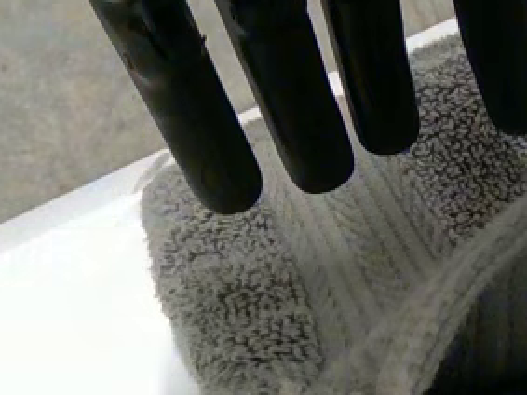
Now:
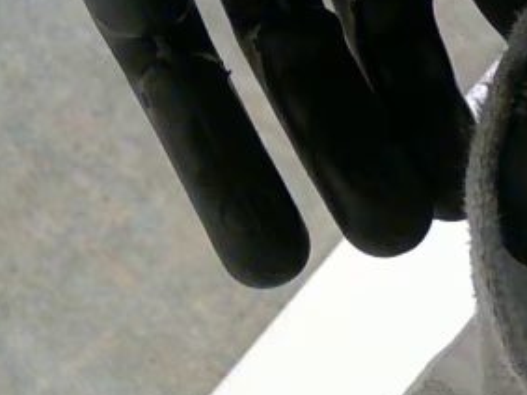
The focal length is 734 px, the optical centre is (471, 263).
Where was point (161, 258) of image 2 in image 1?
[44, 4]
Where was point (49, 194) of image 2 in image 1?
out of view
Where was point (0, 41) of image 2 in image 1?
out of view
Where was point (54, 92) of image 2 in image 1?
out of view
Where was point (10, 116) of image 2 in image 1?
out of view
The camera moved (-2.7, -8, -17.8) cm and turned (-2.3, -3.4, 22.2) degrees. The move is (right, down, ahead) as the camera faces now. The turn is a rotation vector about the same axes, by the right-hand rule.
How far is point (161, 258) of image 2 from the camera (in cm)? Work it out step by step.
Match in image 1: (44, 4)
Lens distortion: small
Without the rotation = (44, 4) rotated by (2.3, 3.4, -22.2) degrees = (27, 150)
Shift in x = 27 − 161 = -134 px
Pixels from centre = 27 − 471 = -444 px
Depth = (focal length × move right − pixels from centre × move ahead) ÷ shift = (734 × (-2.7) − (-444) × (-17.8)) ÷ (-134) = (-1981.8 − 7903.2) ÷ (-134) = -9885 ÷ (-134) = 73.8 cm
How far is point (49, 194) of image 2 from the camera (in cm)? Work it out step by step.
Match in image 1: out of view, so can't triangulate
Estimated depth ≈ 67.5 cm
